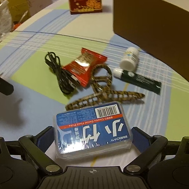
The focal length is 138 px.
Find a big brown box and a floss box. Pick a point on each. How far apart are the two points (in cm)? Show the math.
Big brown box: at (175, 41), depth: about 19.0 cm
Floss box: at (91, 128), depth: about 12.9 cm
Offset across the image: about 18.8 cm
Depth offset = 19.0 - 12.9 = 6.1 cm
Total distance = sqrt(offset across the image^2 + depth offset^2) = sqrt(18.8^2 + 6.1^2) = 19.8 cm
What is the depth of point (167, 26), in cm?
18.6
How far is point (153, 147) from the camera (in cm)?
7.6
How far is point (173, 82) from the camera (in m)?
0.214
